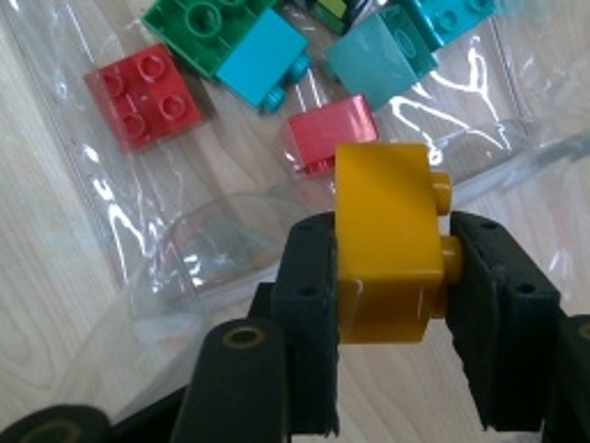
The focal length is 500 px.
Getting the red brick located at (145, 95) to the yellow brick located at (389, 244) means moving it which way on screen, right or left?
A) left
B) right
B
In this wrist-camera image, is the green brick located at (216, 3) farther from the camera than the yellow brick located at (389, 244) or closer to it?
A) closer
B) farther
B
Based on the photo, is the red brick located at (145, 95) narrow enough to grip with fingers that open to 80 mm?
A) No
B) Yes
B
If the yellow brick located at (389, 244) stays put, which way does the green brick located at (216, 3) go to reach it, right or left?
A) right
B) left
A
To get the yellow brick located at (389, 244) over to the red brick located at (145, 95), would it have to move closer to the camera or farther from the camera?
A) farther
B) closer
A
relative to the red brick located at (145, 95), is the green brick located at (216, 3) down or up in the photo
A) up
B) down
A
As seen in the frame, should the yellow brick located at (389, 244) be carried up or down to reach the green brick located at (216, 3)?
A) down
B) up
B
